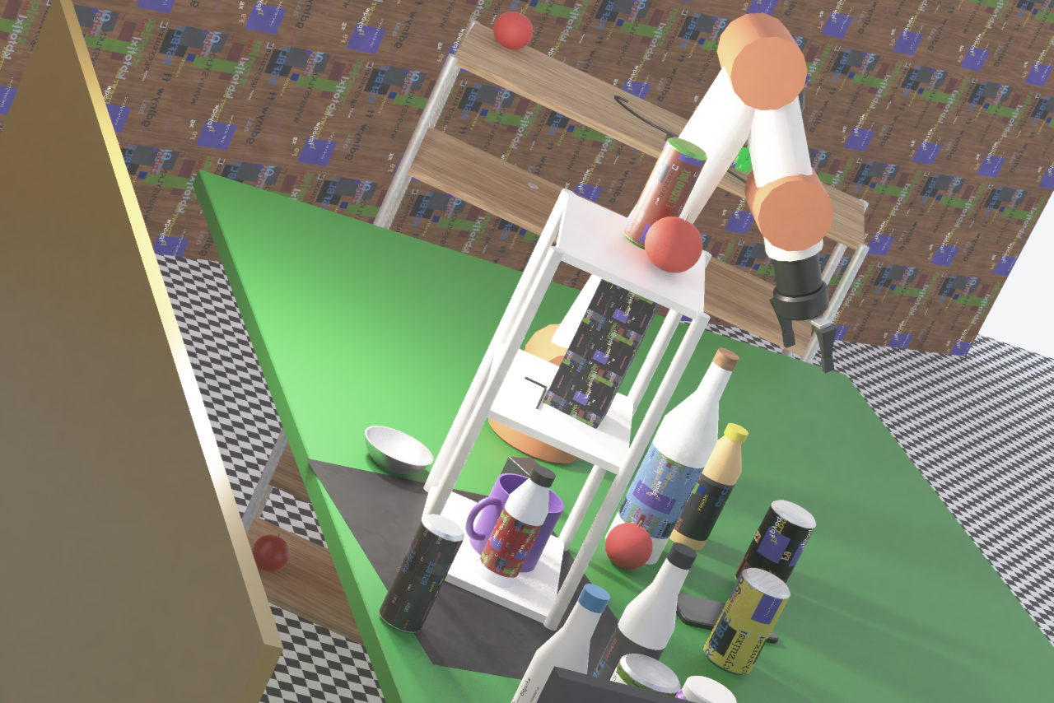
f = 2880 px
Between point (x=492, y=593) and the bottle @ (x=711, y=490), the distance is 0.50 meters.
The z-distance from the camera to point (x=101, y=387) is 3.44 meters.
The z-distance from the camera to the can @ (x=779, y=540) is 3.81 meters.
The distance separating point (x=414, y=627) and the bowl @ (x=396, y=450) is roughly 0.49 meters.
The range from the camera to the bowl @ (x=396, y=450) is 3.75 meters.
